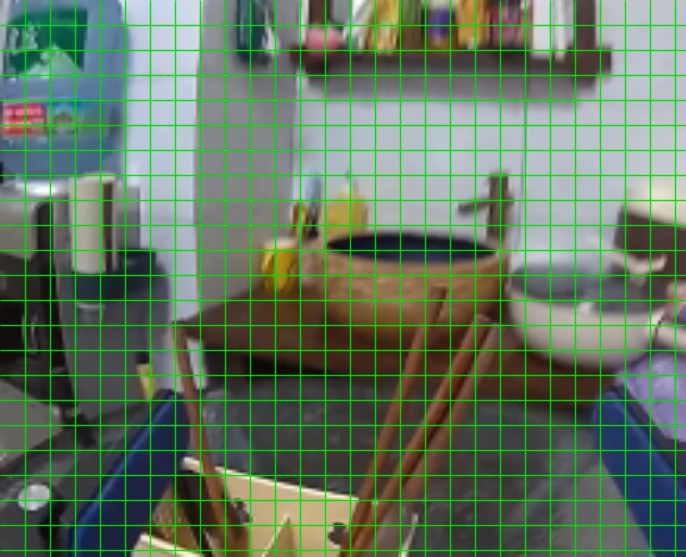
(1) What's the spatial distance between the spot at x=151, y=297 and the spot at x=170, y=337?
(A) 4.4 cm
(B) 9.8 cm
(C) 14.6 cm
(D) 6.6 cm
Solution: B
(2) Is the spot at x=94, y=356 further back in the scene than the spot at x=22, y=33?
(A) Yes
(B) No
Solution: A
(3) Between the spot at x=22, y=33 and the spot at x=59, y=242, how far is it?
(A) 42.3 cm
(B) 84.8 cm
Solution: A
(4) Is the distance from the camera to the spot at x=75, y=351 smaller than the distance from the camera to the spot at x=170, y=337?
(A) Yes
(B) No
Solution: A
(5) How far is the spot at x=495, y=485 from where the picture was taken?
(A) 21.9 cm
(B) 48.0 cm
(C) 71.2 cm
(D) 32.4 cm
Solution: B
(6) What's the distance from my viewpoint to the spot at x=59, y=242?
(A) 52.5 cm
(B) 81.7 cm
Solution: B
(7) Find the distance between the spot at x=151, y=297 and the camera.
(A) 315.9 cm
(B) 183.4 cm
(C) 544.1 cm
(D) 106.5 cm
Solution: D
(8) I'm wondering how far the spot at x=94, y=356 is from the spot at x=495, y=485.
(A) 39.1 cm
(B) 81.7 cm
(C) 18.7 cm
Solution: B
